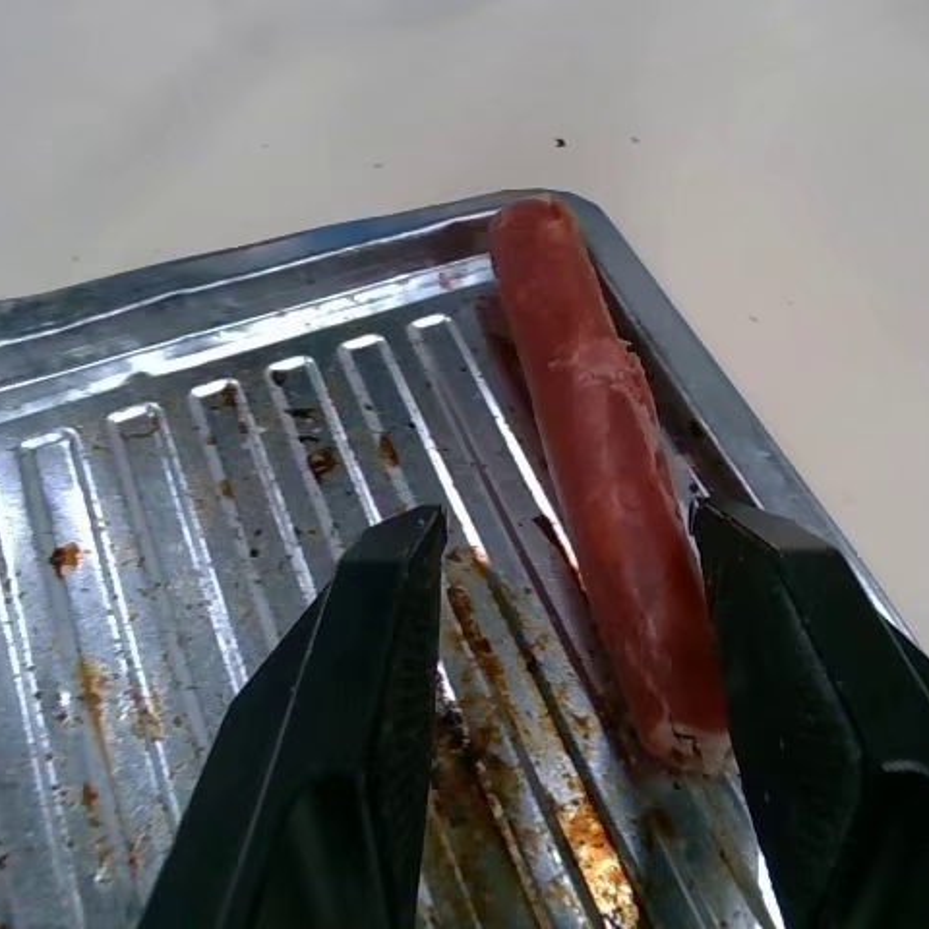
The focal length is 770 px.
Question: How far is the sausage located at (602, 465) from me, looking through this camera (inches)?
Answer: 4.4

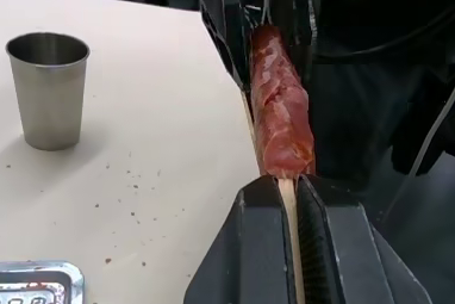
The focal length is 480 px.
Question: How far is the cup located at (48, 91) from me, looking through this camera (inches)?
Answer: 13.6

